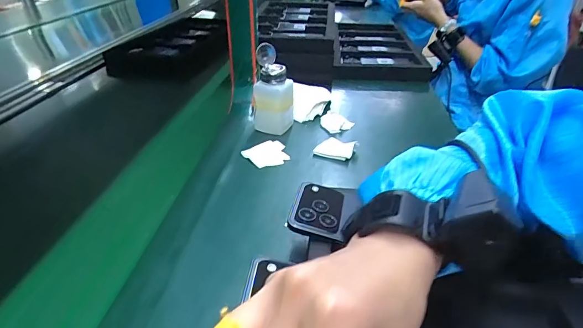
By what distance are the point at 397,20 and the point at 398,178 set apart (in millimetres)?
1596

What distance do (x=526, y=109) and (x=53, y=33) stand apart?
8.618 ft

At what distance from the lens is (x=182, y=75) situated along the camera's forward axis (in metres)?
1.030

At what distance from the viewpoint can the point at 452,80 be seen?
1.004 m

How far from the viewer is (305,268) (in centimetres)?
18.0

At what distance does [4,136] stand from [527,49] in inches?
80.12

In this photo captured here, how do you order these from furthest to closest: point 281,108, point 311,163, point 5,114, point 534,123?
point 5,114, point 281,108, point 311,163, point 534,123

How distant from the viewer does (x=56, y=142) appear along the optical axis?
1848mm

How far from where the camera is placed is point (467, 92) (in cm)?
102.5

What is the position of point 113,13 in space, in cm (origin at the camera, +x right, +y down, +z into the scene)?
(-100.4, -84.8, 216.4)

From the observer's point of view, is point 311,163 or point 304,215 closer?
point 304,215

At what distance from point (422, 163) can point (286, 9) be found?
0.880 meters

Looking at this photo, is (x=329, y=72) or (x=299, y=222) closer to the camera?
(x=299, y=222)

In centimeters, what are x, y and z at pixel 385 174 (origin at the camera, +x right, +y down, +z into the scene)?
(7.3, 0.8, 29.9)

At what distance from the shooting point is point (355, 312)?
0.160 m

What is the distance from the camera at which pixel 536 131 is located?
0.943 feet

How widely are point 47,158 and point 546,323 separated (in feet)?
6.942

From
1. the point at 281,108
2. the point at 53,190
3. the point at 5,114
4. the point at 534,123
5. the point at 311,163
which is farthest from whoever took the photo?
the point at 53,190

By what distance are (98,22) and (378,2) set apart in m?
1.834

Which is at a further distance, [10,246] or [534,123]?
[10,246]

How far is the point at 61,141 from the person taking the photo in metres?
1.848

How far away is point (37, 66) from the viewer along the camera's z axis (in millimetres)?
2317

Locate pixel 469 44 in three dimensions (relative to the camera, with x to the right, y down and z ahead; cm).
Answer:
(43.4, -29.1, 93.2)
